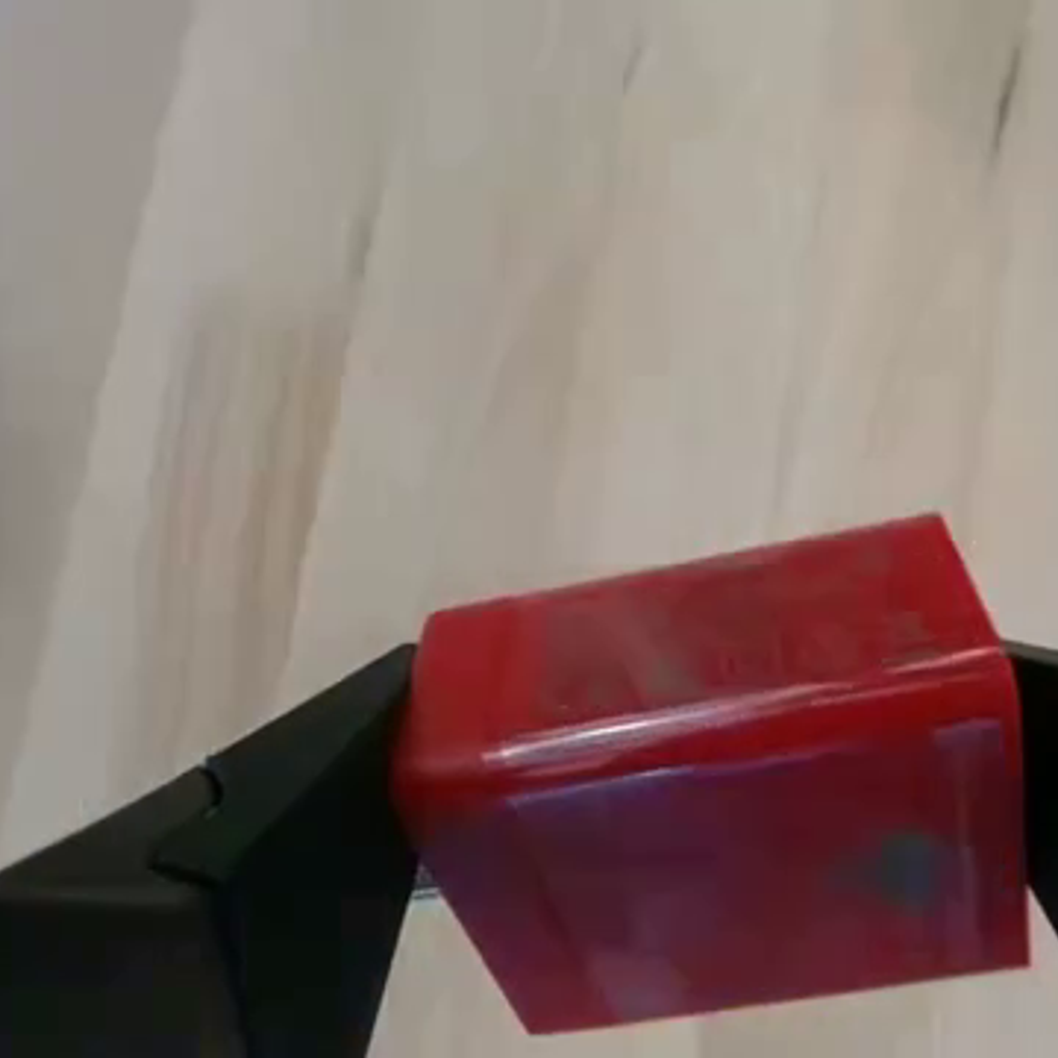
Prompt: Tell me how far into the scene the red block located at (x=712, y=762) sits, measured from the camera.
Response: Depth: 8.0 centimeters.

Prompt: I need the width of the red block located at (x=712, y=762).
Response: Roughly 5.2 centimeters.

